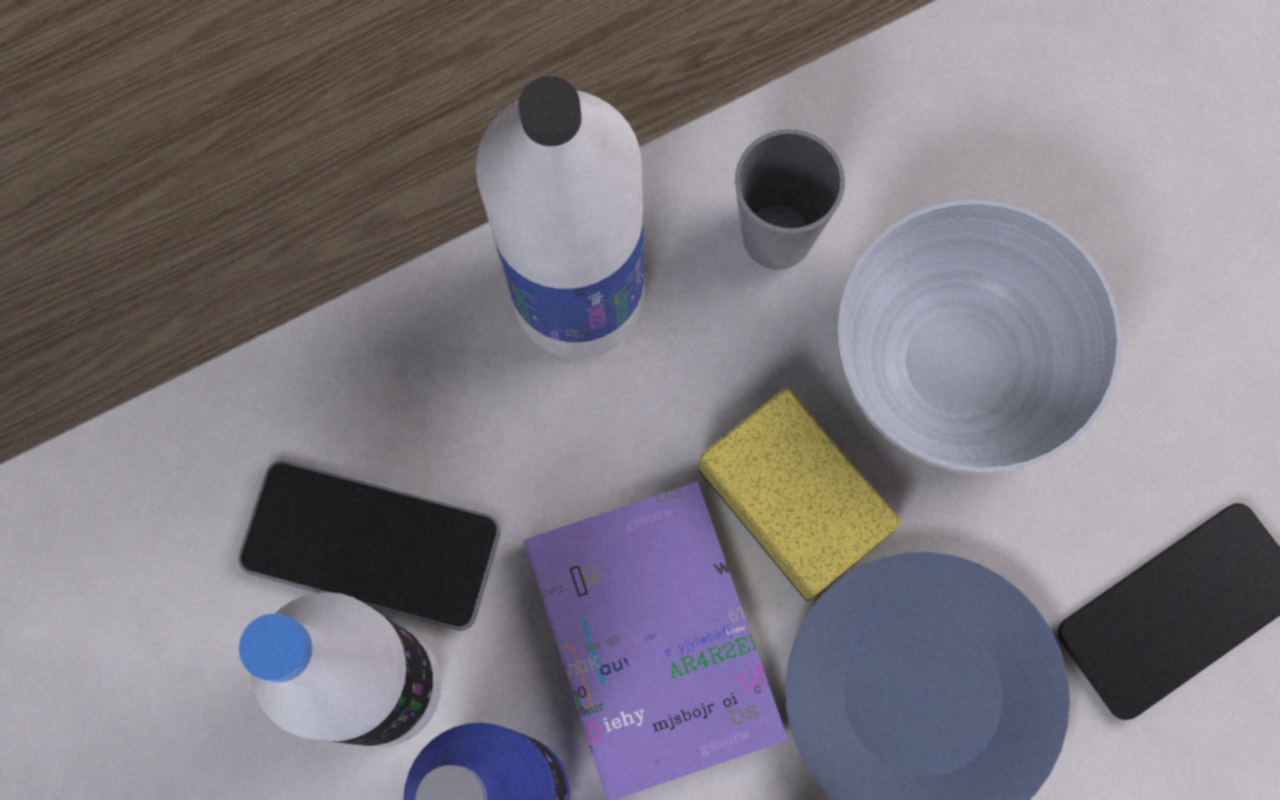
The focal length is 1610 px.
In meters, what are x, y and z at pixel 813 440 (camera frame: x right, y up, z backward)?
(0.109, -0.026, -1.015)

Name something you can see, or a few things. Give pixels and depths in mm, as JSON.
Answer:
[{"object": "book", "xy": [654, 641], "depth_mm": 1008}, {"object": "cup", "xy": [786, 195], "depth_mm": 1075}]

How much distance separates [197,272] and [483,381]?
1014mm

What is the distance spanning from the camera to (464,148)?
200.4 centimetres

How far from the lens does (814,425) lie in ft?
3.34

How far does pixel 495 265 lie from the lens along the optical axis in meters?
1.09

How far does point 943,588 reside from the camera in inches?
40.17

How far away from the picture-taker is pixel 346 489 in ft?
3.42

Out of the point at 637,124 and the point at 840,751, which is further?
the point at 637,124

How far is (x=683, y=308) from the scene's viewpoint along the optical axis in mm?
1077

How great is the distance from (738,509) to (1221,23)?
1.602ft

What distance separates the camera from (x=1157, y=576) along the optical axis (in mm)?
1025

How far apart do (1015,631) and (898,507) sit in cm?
10.7

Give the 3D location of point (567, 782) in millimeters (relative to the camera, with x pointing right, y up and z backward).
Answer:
(-45, -235, -990)

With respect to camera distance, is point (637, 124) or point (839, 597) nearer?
point (839, 597)

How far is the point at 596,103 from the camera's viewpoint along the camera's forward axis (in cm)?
84.2

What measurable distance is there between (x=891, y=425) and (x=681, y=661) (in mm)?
201
